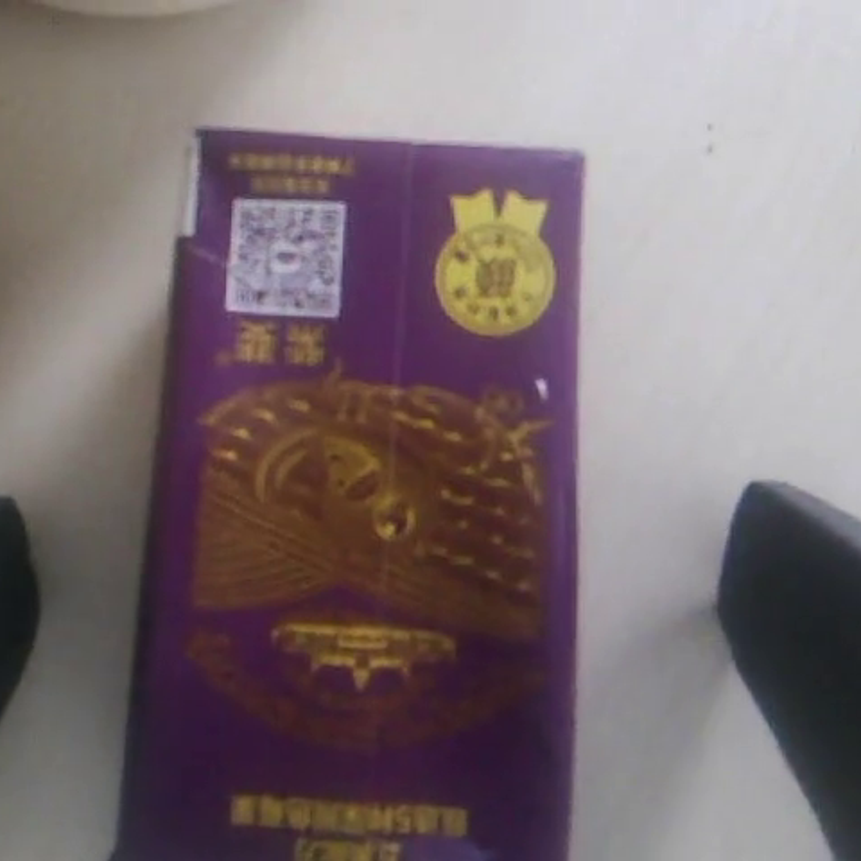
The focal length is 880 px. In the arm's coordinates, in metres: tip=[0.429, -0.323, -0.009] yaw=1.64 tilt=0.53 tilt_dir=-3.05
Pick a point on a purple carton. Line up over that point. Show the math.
Purple carton: pixel (373, 485)
Spot straight below the gripper: (391, 625)
Error right in the image ≈ -0.002 m
Error up in the image ≈ 0.017 m
Image right, in the arm's axes = (cos(yaw), sin(yaw)) = (cos(1.64), sin(1.64)) = (-0.069, 0.998)
Image up, in the arm's axes = (-sin(yaw), cos(yaw)) = (-0.998, -0.069)
Move = error right × image right + error up × image up = -0.002 × (-0.069, 0.998) + 0.017 × (-0.998, -0.069) = (-0.017, -0.003) m
Target = tip + move = (0.429, -0.323) + (-0.017, -0.003) = (0.412, -0.326) m
Length of the move = √((-0.017)² + (-0.003)²) = 0.017 m
Already lined up (within 0.02 m)? 0.017 < 0.02, so yes
